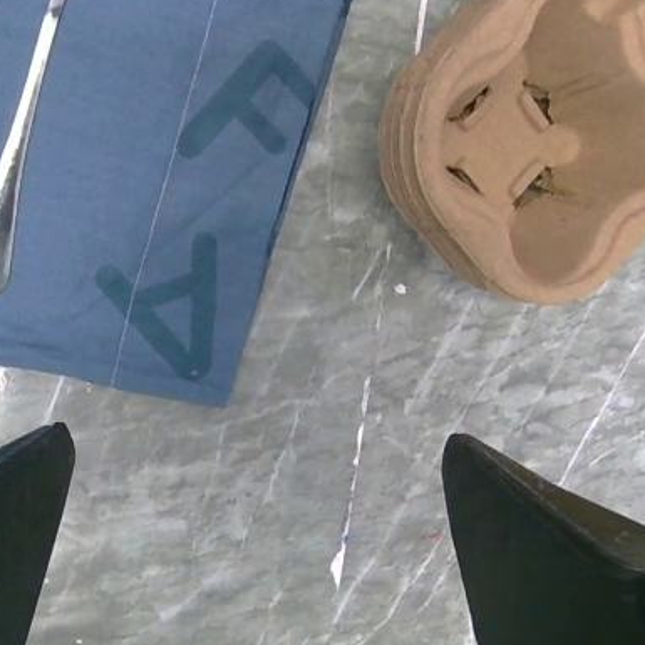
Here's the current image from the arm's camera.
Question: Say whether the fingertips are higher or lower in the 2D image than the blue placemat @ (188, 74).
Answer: In the 2D image, the fingertips appear lower than the blue placemat @ (188, 74).

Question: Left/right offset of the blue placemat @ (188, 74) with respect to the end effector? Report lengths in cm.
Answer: Approximately 3.1 centimetres to the left.

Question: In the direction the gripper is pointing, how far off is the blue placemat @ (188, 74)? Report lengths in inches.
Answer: 6.4 inches forward.

